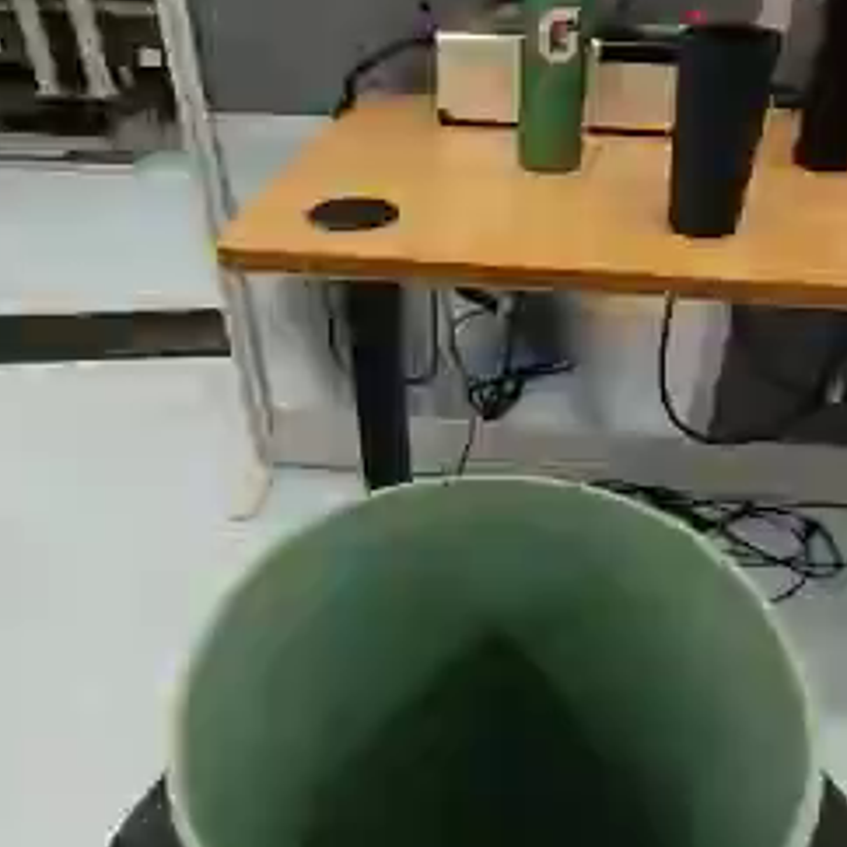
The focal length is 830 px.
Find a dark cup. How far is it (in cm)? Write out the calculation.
Location: (729, 61)
Edges: (677, 125), (760, 135)
Size in pixels = sqrt((760 - 677)**2 + (135 - 125)**2) = 84 px
Real size ~ 7.5 cm
Distance from the camera = focal length * real size / size in pixels = 830 * 7.5 / 84 = 74.1 cm
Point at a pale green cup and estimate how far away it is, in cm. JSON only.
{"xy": [495, 785], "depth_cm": 15.8}
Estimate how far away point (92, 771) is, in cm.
109.0
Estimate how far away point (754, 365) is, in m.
1.41
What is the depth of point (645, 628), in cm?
12.4
